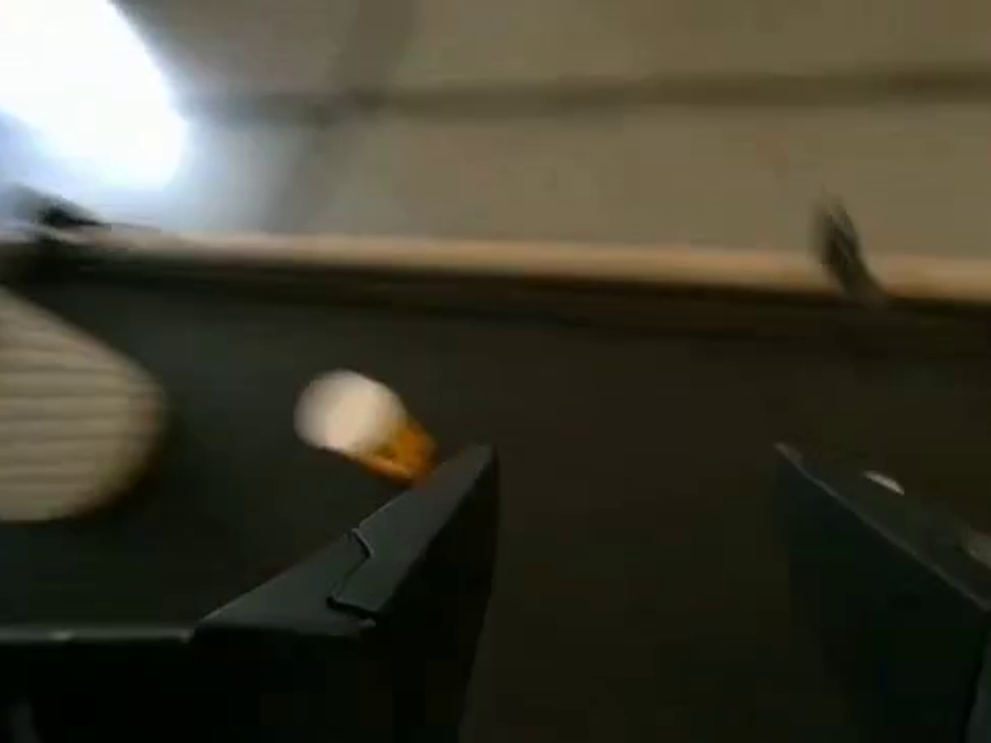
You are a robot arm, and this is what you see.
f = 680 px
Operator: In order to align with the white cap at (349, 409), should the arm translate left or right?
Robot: Left.
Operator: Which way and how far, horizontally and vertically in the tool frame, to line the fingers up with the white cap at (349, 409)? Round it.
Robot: Left 14 cm, down 9 cm.
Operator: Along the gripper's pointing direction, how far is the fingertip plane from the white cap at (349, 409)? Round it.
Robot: Approximately 24 cm.
